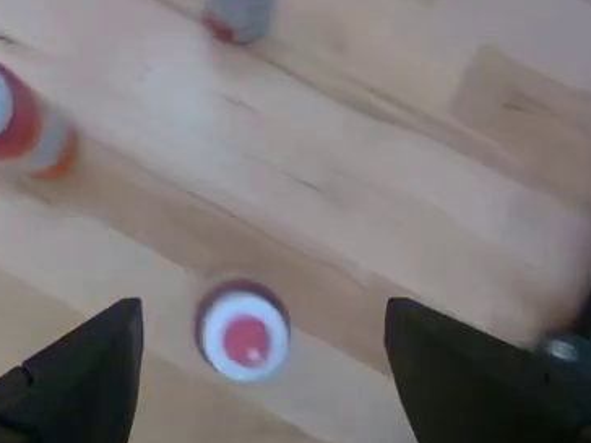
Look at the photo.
**Question:** Camera distance of the red-capped bottle at (244, 335)? (in cm) Return JSON.
**Answer:** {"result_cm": 17.5}

**Question:** From point (239, 116), how far is point (418, 223)? (in cm) Return JSON.
**Answer:** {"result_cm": 10.6}

**Question:** Is the gap between the camera and point (54, 377) smaller than 2.9 cm? Return JSON.
**Answer:** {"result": false}

**Question:** Camera-to-point (309, 77) range? (in cm) Return JSON.
**Answer:** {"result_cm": 27.3}

